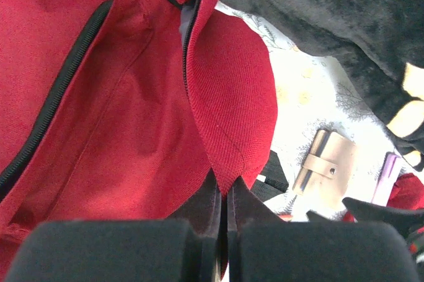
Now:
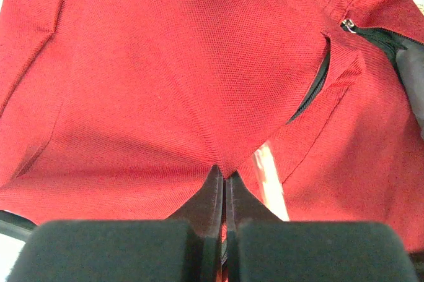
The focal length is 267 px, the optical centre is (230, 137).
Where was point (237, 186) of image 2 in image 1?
on the gripper
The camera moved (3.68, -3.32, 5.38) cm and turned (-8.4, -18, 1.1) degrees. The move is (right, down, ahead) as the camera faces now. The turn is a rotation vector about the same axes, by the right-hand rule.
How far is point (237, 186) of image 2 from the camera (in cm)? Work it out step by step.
Same point in image 1: it moves with the camera, so can't triangulate
Estimated depth ~ 10.9 cm
